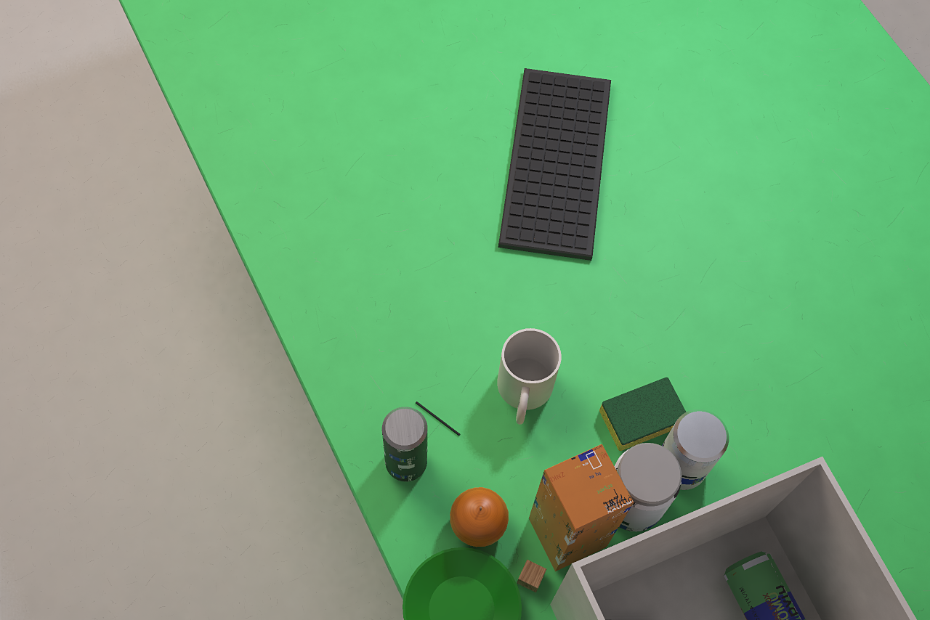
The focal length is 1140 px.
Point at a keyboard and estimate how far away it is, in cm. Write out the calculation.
Pixel: (556, 165)
Opposite edges: (512, 157), (601, 170)
Apparent size = √((601 − 512)² + (170 − 157)²) = 90 px
Physical size ≈ 12.8 cm
Distance from the camera = focal length × physical size / apparent size = 1140 × 12.8 / 90 = 162.1 cm
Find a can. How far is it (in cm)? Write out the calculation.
Pixel: (405, 443)
Opposite edges: (383, 443), (426, 443)
Apparent size = 426 − 383 = 43 px
Physical size ≈ 5.0 cm
Distance from the camera = focal length × physical size / apparent size = 1140 × 5.0 / 43 = 132.6 cm
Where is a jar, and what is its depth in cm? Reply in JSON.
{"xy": [648, 483], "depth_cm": 130.8}
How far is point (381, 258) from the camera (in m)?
1.56
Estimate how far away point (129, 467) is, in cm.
208.5
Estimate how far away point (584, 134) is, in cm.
163.7
